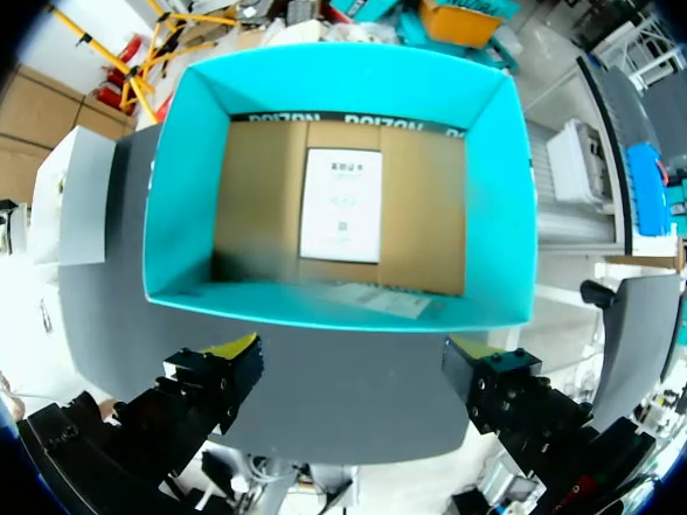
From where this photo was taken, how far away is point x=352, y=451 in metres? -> 0.36m
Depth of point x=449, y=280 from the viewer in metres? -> 0.34m
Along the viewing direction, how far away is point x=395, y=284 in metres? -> 0.34m
